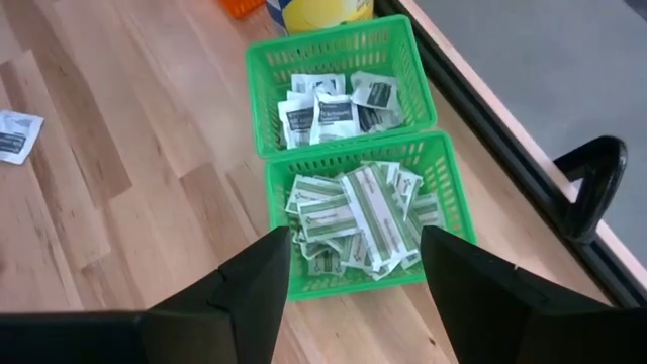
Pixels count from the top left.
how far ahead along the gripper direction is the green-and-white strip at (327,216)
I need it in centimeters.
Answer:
about 14.6 cm
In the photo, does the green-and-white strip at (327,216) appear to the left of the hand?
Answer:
yep
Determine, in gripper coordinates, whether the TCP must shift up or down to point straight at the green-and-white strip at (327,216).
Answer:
down
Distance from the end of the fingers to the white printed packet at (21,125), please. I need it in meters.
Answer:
about 0.437 m
